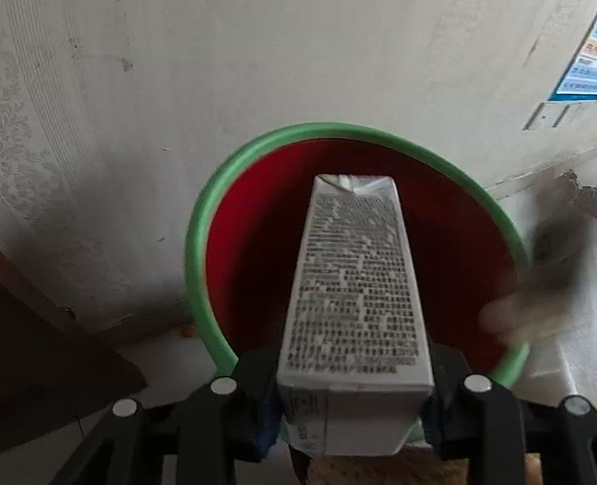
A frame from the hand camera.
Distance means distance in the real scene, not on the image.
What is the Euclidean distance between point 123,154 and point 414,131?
About 0.406 meters.
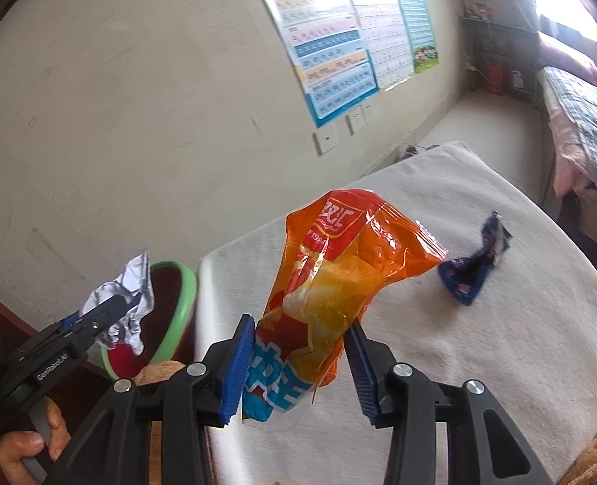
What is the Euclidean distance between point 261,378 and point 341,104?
About 0.892 meters.
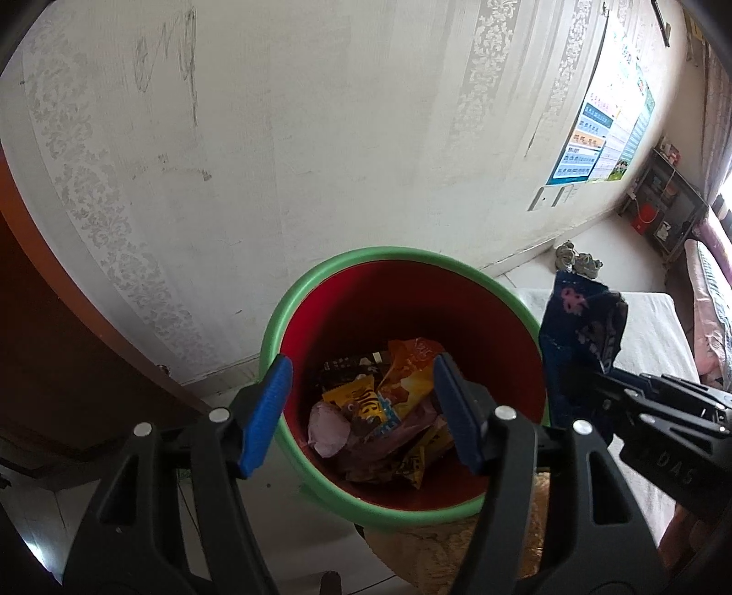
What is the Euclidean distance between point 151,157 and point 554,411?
About 0.381 meters.
